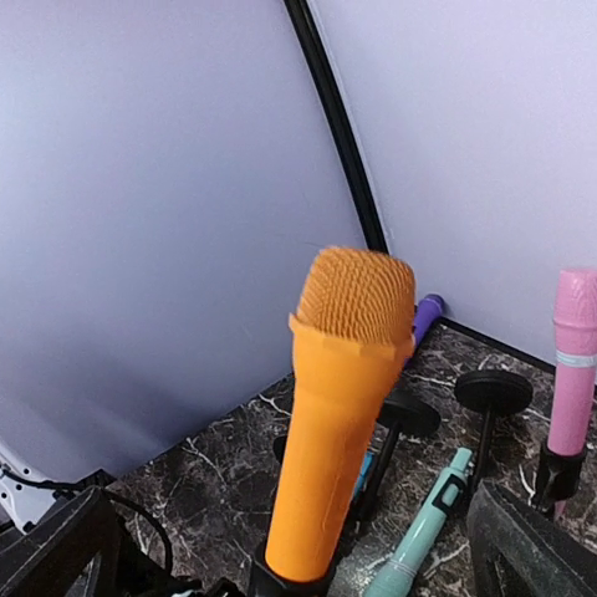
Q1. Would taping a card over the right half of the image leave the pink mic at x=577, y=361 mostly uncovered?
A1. No.

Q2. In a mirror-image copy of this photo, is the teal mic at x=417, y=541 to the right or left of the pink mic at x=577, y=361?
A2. Right.

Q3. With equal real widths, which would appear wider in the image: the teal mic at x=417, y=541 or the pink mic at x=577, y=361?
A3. The pink mic.

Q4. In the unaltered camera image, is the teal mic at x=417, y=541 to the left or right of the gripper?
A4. Right.

